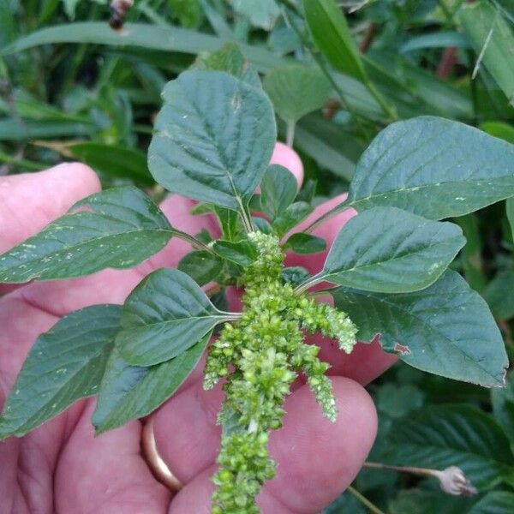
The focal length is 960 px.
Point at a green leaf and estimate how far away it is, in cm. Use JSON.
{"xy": [433, 328], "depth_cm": 22.0}
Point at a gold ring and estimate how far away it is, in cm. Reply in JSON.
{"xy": [157, 458], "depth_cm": 28.9}
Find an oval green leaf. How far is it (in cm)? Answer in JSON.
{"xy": [391, 252], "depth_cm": 21.7}
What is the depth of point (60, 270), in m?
0.220
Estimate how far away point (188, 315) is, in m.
0.222
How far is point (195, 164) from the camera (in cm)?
23.4
